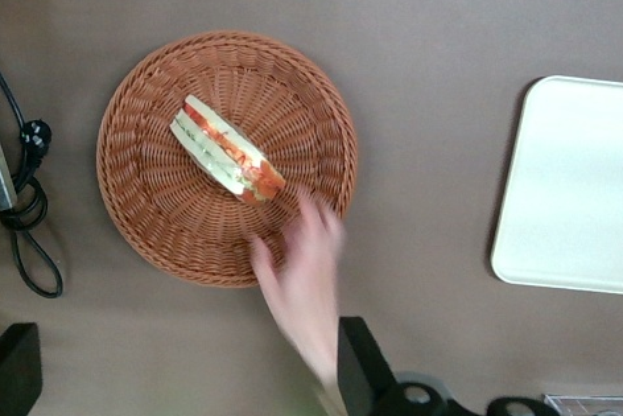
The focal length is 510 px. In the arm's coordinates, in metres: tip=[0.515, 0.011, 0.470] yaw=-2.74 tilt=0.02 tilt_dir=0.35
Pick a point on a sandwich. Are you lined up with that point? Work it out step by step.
Sandwich: at (225, 151)
Going straight down, the gripper lands at: (248, 151)
Error right in the picture ~ -0.024 m
Error up in the picture ~ -0.001 m
Picture right, in the arm's axes = (cos(yaw), sin(yaw)) = (cos(-2.74), sin(-2.74)) = (-0.920, -0.391)
Picture up, in the arm's axes = (-sin(yaw), cos(yaw)) = (0.391, -0.920)
Move = error right * picture right + error up * picture up = -0.024 * (-0.920, -0.391) + (-0.001) * (0.391, -0.920) = (0.022, 0.010) m
New position = tip + move = (0.515, 0.011) + (0.022, 0.010) = (0.537, 0.021) m
Distance to move = sqrt(0.022**2 + 0.010**2) = 0.024 m
Lined up (within 0.02 m)? 0.024 >= 0.02, so no
